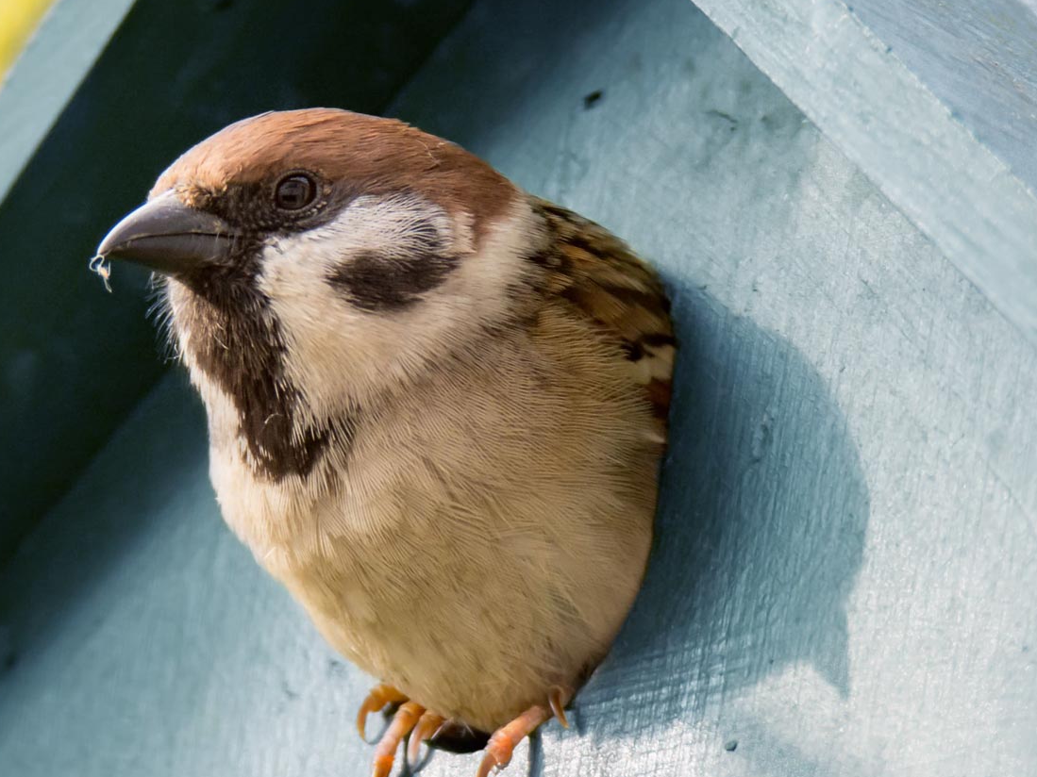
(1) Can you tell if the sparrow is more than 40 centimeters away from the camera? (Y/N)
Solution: N
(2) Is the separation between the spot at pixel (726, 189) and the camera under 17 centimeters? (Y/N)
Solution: N
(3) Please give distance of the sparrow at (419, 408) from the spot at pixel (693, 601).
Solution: About 2.7 centimeters.
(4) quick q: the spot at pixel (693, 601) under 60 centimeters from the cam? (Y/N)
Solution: Y
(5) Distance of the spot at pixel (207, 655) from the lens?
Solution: It's about 28.0 centimeters away.
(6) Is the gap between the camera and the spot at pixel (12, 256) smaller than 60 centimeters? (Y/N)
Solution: Y
